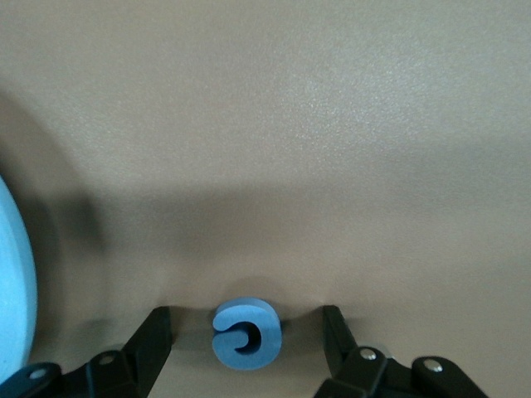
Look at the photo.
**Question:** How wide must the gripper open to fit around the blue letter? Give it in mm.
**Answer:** 30

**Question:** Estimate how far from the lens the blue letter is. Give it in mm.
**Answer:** 143

